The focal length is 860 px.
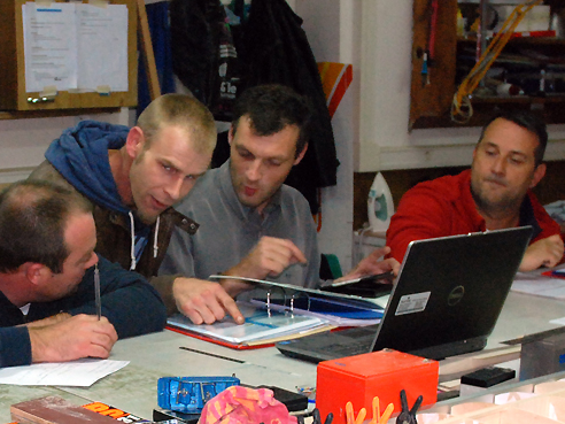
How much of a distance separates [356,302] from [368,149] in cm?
222

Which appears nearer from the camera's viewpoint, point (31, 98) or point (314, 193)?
point (31, 98)

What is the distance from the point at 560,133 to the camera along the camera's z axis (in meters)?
5.29

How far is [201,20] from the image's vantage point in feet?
13.2

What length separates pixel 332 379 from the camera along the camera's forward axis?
120cm

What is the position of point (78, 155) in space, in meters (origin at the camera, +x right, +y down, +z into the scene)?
(-0.54, -0.15, 2.28)

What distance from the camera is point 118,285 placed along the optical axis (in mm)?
2142

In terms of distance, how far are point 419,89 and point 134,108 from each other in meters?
1.46

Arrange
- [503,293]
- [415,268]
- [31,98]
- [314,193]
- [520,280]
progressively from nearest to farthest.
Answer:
[415,268], [503,293], [520,280], [31,98], [314,193]

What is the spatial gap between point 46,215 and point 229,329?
505 mm

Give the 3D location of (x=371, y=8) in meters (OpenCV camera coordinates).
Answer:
(0.44, -1.01, 4.31)

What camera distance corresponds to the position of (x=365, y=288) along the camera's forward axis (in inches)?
96.8

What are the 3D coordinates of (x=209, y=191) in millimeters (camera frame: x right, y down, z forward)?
(-235, -67, 2774)

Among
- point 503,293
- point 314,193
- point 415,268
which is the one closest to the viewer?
point 415,268

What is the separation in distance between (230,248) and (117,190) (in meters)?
0.50

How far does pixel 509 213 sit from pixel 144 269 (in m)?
1.37

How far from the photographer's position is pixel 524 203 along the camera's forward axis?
3.14 meters

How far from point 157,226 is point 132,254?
12 centimetres

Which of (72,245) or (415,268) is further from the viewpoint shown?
(72,245)

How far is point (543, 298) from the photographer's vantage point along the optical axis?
8.30 ft

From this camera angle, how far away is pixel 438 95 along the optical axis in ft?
14.7

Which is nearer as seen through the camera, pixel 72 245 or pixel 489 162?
pixel 72 245

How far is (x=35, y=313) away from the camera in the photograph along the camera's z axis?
2049 mm
